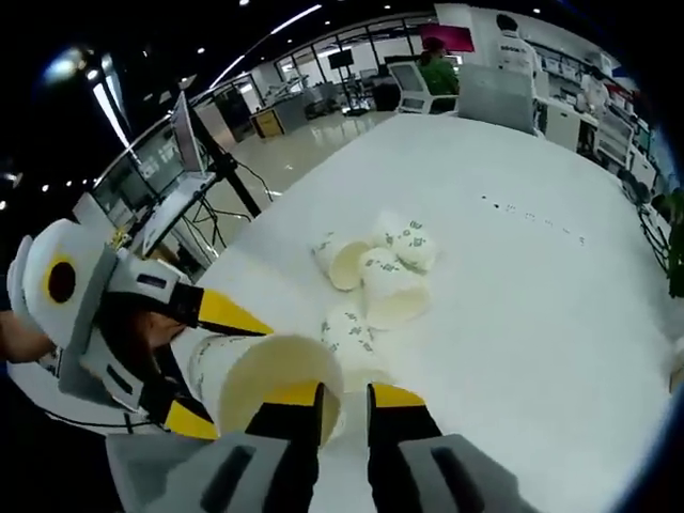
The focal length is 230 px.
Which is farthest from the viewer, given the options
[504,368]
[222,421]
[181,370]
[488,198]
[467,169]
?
[467,169]

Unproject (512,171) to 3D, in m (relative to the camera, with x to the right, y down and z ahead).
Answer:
(0.417, -0.255, 0.393)

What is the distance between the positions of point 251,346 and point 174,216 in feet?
1.708

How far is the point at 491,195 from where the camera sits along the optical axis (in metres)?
0.363

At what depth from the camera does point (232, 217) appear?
2.330 meters

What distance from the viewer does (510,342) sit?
0.687 feet

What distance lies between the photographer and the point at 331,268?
0.290 metres

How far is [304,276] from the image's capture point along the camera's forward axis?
0.370 m

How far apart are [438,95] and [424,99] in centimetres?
13.0

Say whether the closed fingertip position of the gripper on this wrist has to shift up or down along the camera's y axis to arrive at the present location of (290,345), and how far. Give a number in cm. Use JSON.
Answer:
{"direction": "up", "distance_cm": 2.5}

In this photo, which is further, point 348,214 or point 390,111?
point 390,111

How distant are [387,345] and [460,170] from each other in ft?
1.434

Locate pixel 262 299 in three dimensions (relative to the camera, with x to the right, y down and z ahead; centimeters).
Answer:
(-13.9, 4.3, 36.6)

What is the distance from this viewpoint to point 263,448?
0.173 feet

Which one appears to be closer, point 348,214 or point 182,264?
point 348,214

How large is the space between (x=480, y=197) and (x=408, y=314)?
298 millimetres

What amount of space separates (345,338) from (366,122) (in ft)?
12.574

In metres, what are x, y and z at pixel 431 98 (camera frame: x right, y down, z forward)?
(0.697, -1.396, 1.269)

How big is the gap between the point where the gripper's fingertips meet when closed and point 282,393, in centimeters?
5.7

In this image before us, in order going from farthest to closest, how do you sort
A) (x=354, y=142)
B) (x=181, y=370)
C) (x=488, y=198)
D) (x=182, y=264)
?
(x=182, y=264)
(x=354, y=142)
(x=488, y=198)
(x=181, y=370)

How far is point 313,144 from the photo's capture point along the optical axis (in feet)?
9.636

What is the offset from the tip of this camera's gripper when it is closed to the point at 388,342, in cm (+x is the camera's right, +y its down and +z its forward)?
(4.4, 2.8, 13.6)

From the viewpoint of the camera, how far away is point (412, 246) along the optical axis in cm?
28.0

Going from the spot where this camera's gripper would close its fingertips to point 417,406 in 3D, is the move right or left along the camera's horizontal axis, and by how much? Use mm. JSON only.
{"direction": "right", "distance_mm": 20}

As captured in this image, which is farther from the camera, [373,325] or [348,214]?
[348,214]

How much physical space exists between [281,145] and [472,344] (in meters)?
4.207

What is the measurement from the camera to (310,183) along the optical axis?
1.879 ft
